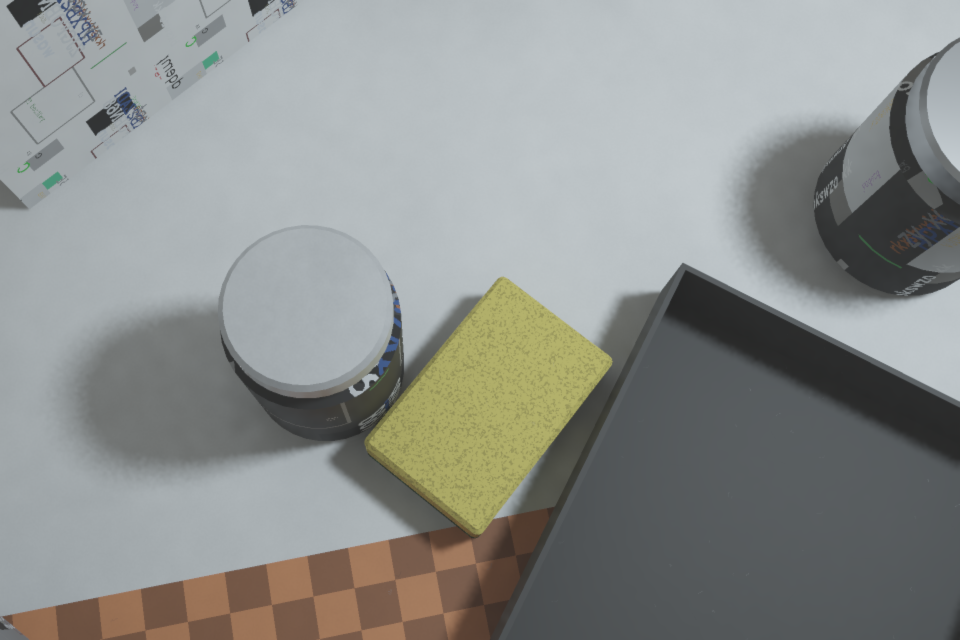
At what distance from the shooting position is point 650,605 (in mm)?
428

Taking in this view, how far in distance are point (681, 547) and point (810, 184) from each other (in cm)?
18.0

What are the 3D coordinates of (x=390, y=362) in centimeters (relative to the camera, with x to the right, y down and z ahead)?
(-3.2, 1.5, 37.3)

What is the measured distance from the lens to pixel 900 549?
17.32 inches

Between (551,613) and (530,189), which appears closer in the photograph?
(551,613)

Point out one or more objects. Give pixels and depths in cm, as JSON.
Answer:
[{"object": "sponge", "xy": [487, 406], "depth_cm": 42.2}]

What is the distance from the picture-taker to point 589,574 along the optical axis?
1.411 ft

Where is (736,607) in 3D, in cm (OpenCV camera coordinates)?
(10.6, 11.8, 43.0)

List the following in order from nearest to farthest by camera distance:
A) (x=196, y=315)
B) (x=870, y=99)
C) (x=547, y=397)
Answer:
1. (x=547, y=397)
2. (x=196, y=315)
3. (x=870, y=99)

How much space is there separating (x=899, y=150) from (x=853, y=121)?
106mm

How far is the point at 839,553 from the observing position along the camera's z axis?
0.438 m

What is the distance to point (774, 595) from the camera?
43.2cm

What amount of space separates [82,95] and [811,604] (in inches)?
14.37

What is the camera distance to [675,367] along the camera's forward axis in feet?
1.495

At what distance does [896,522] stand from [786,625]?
0.216 feet

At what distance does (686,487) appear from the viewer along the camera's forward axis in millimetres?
442

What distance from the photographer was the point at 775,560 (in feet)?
1.430

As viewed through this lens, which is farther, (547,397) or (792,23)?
(792,23)
